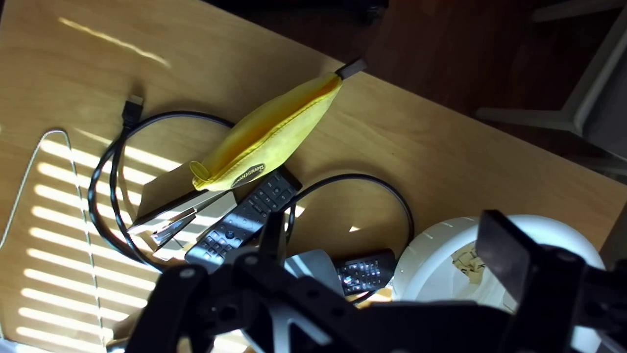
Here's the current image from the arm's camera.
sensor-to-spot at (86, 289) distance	49.0 cm
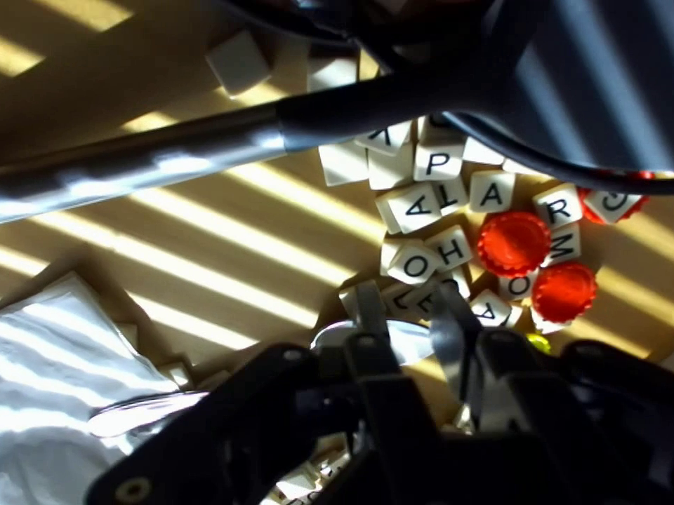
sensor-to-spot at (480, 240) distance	23.7 cm
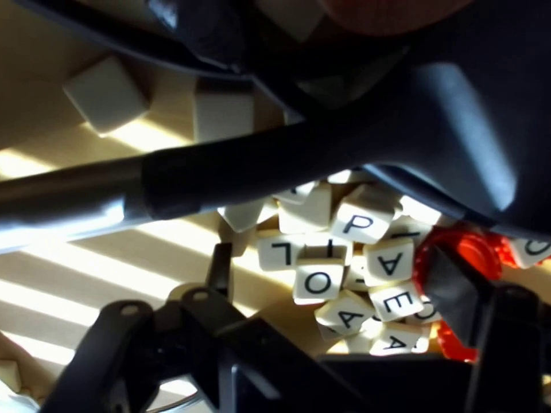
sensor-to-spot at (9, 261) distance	15.4 cm
